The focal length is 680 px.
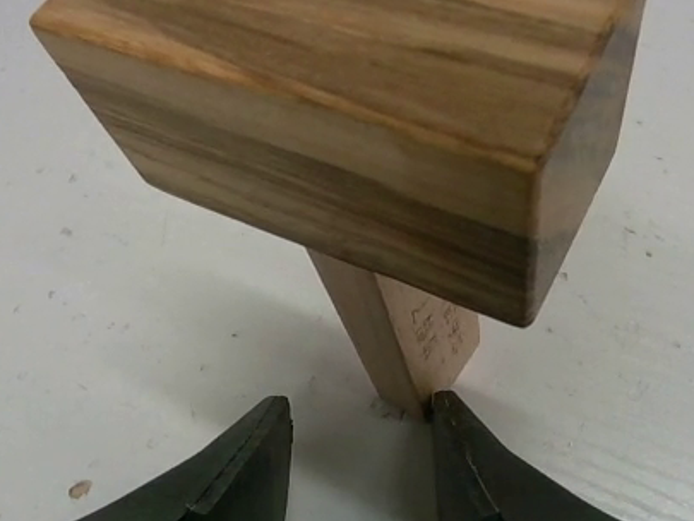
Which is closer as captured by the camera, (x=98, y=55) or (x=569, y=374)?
(x=98, y=55)

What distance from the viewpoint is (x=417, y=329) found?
119 mm

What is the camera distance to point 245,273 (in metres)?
0.179

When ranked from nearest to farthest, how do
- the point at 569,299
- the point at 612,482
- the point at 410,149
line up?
1. the point at 410,149
2. the point at 612,482
3. the point at 569,299

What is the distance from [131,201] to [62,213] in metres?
0.022

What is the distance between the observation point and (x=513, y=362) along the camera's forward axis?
15.0 cm

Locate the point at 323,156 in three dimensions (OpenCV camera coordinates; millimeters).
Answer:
(-2, -10, 69)

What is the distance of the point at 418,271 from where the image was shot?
7.9cm

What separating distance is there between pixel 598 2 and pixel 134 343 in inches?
5.71

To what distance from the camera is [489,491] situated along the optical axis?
3.38 inches

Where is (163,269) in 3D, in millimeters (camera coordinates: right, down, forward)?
(-49, 3, 186)

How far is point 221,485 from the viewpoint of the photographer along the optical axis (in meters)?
0.091

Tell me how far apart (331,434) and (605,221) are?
0.275ft

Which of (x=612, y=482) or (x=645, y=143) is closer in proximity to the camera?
(x=612, y=482)

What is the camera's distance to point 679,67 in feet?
0.602

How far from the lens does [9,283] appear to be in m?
0.195

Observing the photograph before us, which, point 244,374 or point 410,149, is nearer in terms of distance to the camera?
point 410,149

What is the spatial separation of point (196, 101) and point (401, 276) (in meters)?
0.031

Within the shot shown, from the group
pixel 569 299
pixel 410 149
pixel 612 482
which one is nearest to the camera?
pixel 410 149

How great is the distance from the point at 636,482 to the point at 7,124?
8.51 inches

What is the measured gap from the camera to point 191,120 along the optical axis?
77mm

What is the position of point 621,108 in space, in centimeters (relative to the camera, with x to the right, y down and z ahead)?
(3.0, -1.7, 7.4)

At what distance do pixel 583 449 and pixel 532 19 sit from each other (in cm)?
10.2
